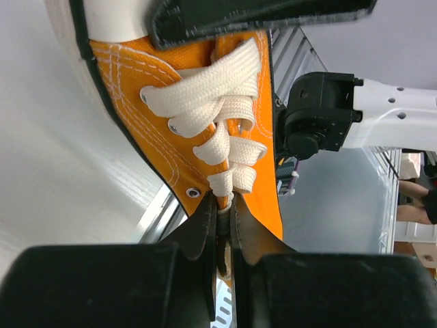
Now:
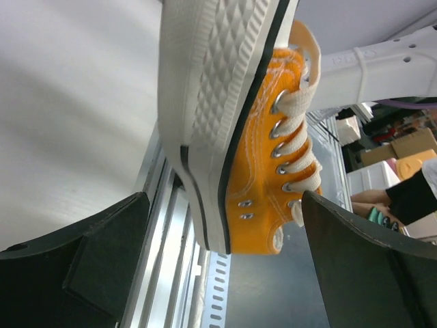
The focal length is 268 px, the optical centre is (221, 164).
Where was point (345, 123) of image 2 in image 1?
[407, 157]
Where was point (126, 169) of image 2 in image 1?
hidden
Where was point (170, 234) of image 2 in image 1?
hidden
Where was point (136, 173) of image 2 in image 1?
hidden
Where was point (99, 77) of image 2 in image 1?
hidden
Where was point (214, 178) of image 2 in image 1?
moved
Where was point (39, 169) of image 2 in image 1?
[84, 130]
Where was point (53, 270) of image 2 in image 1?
on the gripper
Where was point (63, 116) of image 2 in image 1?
hidden
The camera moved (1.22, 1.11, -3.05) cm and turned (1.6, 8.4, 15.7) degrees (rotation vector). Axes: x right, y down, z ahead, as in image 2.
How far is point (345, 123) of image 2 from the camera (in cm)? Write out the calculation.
Same point in image 1: (407, 157)
Lens distortion: small
With the camera's turn undone = (407, 157) rotated by (-1.6, -8.4, -15.7) degrees = (347, 124)
Parallax in x = 347 − 345 = 2 px, too small to triangulate
Depth ≈ 296.3 cm
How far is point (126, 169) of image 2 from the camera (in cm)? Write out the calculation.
Same point in image 1: hidden, so can't triangulate
Depth ≈ 32.8 cm
